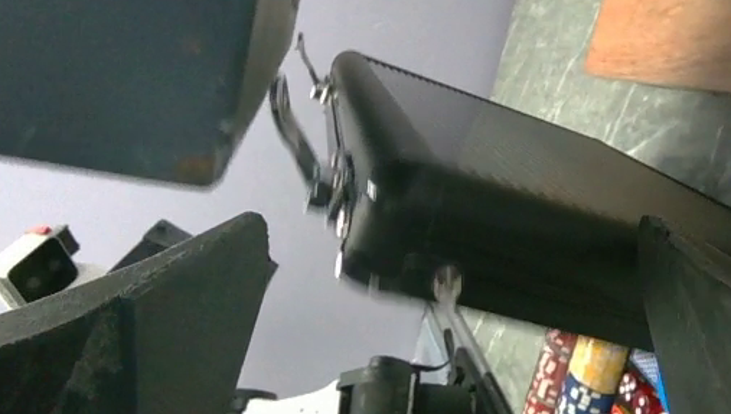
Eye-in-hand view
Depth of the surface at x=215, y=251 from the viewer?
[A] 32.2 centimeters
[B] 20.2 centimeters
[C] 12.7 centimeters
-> C
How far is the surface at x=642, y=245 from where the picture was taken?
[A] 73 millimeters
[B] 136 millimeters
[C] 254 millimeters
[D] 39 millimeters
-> B
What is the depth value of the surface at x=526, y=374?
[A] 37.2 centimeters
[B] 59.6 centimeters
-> B
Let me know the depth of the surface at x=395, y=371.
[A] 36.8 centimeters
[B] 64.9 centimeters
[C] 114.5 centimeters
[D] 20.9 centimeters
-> B
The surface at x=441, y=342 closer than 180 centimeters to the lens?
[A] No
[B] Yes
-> B
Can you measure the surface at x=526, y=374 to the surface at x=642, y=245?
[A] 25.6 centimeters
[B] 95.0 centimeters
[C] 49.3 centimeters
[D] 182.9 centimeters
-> C
